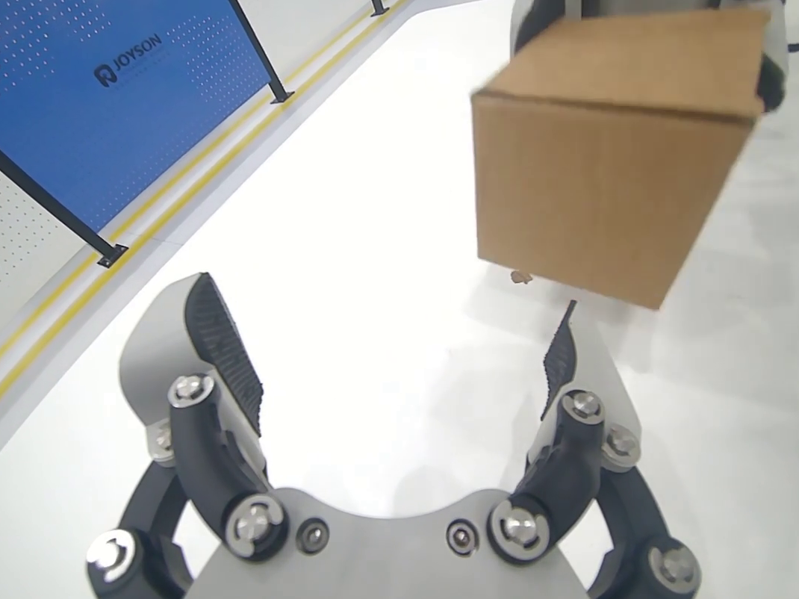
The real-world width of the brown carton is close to 0.08 m.
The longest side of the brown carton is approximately 0.11 m.
